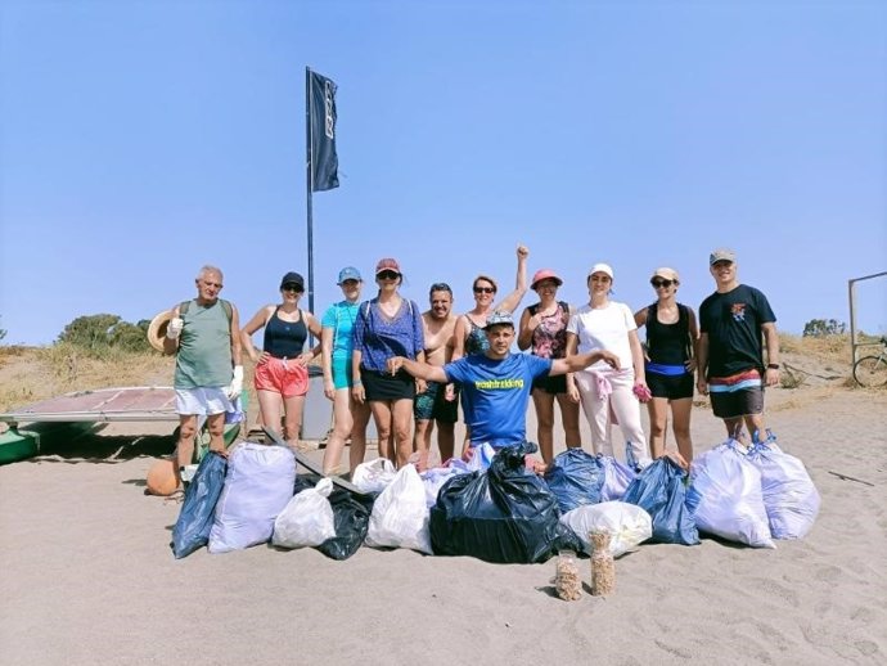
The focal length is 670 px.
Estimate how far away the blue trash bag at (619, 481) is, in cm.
452.0
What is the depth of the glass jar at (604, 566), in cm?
341.2
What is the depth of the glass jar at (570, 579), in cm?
333.2
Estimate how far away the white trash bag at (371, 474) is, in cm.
452.7
